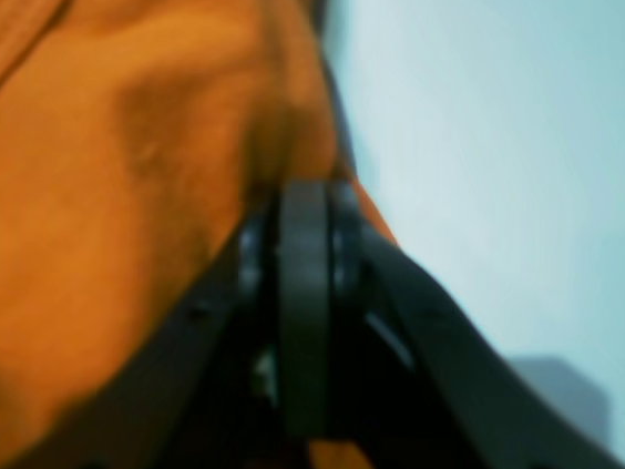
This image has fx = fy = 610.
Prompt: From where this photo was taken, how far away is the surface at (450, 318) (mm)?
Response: 83 mm.

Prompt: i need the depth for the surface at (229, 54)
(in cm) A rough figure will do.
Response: 12 cm.

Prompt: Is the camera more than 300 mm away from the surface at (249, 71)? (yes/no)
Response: No.

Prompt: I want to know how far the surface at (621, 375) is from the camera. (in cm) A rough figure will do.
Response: 14 cm.

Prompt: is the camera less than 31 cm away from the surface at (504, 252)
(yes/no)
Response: Yes.

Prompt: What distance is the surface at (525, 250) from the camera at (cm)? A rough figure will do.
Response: 15 cm.

